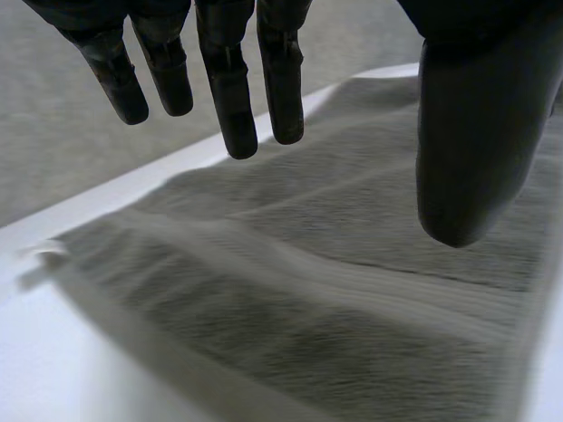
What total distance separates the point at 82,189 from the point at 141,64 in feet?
0.77

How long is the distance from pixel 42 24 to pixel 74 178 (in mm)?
227

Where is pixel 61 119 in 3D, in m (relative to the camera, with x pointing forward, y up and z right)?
(0.553, 0.144, -0.343)

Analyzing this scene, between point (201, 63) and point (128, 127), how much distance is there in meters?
0.19

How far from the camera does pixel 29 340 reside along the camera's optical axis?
0.23m

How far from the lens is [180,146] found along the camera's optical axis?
68.0 cm

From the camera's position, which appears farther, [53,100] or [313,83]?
[313,83]

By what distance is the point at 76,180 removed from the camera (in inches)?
22.85

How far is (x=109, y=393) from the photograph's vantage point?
169 millimetres

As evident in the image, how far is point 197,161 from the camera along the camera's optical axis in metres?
0.59

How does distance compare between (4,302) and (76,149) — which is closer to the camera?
(4,302)

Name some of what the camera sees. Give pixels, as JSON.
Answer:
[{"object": "towel", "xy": [336, 294]}]

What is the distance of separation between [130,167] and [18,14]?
0.26 m

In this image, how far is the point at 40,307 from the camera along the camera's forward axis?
25.9cm

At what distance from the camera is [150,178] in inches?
22.12

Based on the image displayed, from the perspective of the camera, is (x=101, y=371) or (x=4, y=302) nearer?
(x=101, y=371)

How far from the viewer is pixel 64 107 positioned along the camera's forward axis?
554mm

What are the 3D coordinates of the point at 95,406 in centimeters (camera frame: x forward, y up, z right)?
(16.4, -9.1, -8.7)
